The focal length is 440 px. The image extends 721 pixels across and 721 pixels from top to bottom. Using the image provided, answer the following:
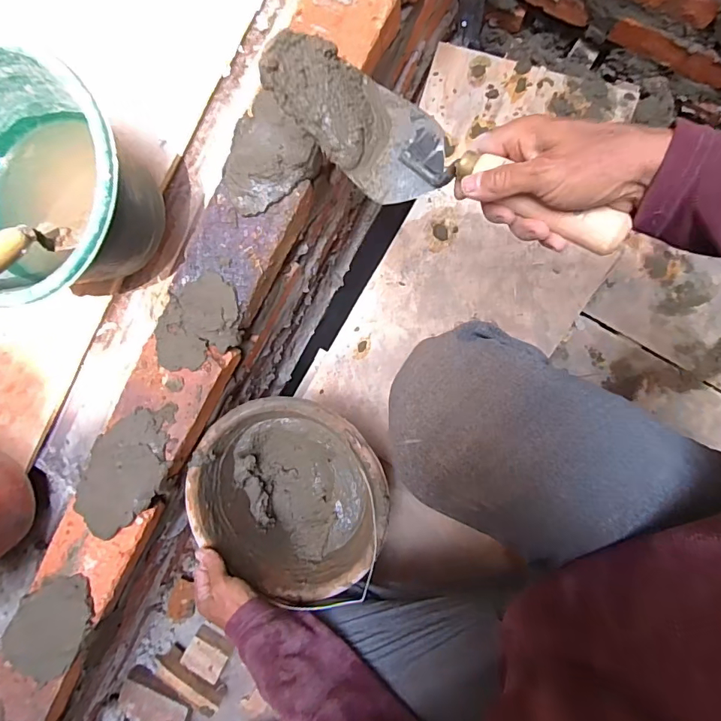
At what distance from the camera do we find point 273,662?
46.6cm

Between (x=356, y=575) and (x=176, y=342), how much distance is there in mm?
357

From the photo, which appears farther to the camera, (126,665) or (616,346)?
(126,665)

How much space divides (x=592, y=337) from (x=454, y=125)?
386mm

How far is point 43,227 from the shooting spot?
0.545 meters

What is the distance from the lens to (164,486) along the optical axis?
0.557m

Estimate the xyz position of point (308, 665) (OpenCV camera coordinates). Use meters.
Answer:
(-0.055, 0.320, 0.466)

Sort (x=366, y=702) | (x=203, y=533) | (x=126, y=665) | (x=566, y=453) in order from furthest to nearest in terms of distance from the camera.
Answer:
1. (x=126, y=665)
2. (x=203, y=533)
3. (x=366, y=702)
4. (x=566, y=453)

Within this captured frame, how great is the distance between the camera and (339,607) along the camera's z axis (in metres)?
0.520

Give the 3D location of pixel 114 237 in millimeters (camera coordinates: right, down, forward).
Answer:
(-288, -144, 520)

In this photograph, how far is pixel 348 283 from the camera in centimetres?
78.8

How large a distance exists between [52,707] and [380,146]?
76.6 cm

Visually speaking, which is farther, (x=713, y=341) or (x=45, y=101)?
(x=713, y=341)

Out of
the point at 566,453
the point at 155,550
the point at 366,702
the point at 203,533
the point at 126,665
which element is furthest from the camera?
the point at 126,665

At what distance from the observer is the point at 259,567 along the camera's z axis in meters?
0.577

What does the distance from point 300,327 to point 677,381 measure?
59.3cm

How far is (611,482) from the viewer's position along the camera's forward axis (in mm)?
259

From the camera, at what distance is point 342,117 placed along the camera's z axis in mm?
354

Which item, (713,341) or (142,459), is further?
(713,341)

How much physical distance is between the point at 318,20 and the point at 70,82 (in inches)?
10.36

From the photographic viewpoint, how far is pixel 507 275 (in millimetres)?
679

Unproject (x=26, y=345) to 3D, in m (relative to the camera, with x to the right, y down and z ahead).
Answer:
(-0.504, -0.023, 0.671)

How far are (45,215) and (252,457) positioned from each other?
1.351 feet
